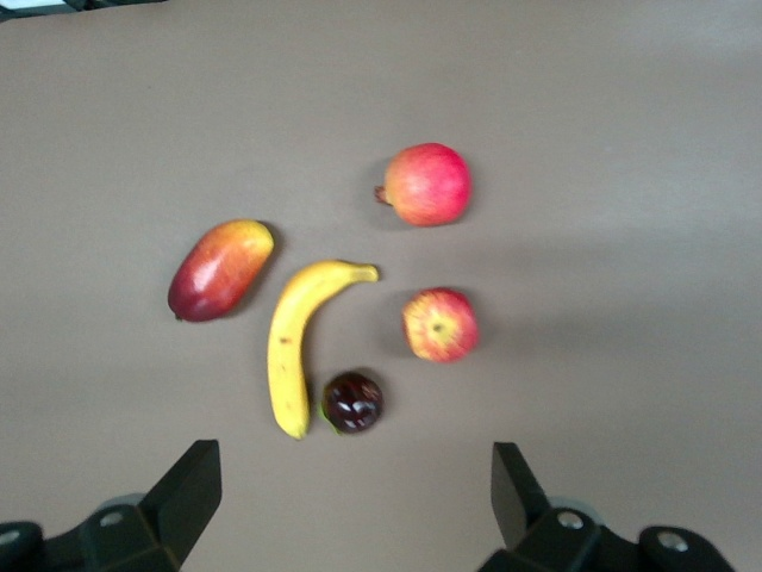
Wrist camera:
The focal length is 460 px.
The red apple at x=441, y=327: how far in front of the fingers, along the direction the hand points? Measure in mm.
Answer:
248 mm
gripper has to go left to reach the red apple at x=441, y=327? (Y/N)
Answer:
N
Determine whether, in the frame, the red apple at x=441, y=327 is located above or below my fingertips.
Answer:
above
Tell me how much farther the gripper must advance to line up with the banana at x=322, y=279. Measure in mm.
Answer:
288 mm
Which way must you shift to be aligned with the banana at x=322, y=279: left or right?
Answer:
left
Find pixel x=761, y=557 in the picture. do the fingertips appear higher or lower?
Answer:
higher
